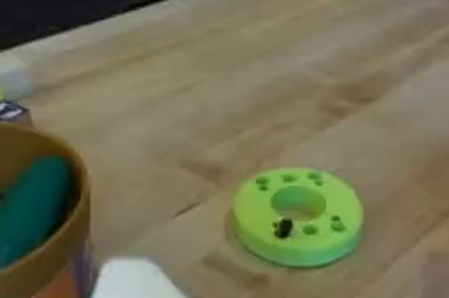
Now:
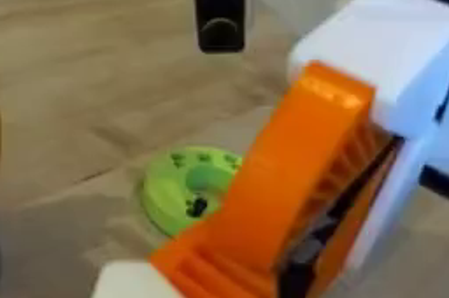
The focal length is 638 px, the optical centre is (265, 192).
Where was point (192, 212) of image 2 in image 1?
[279, 234]
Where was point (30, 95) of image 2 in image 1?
[125, 141]
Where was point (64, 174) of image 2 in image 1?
[160, 211]
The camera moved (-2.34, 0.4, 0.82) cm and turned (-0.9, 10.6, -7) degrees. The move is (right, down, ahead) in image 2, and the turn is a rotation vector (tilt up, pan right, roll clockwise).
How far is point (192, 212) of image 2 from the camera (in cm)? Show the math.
Same point in image 1: (279, 234)
Lens distortion: small
Corrected for the turn = (279, 234) rotated by (0.9, -10.6, 7) degrees = (156, 219)
Parallax in x = 156 - 192 = -36 px
Pixels from centre = 156 - 265 = -109 px
Depth = (focal length · move right - pixels from centre · move ahead) / parallax = (638 · (-2.34) - (-109) · 0.82) / (-36) = (-1492.92 - (-89.38)) / (-36) = -1403.54 / (-36) = 39.0 cm
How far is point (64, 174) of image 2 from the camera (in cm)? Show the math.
Same point in image 1: (160, 211)
Lens distortion: small
Corrected for the turn = (160, 211) rotated by (0.9, -10.6, 7) degrees = (33, 181)
Parallax in x = 33 - 64 = -31 px
Pixels from centre = 33 - 265 = -232 px
Depth = (focal length · move right - pixels from centre · move ahead) / parallax = (638 · (-2.34) - (-232) · 0.82) / (-31) = (-1492.92 - (-190.24)) / (-31) = -1302.68 / (-31) = 42.0 cm
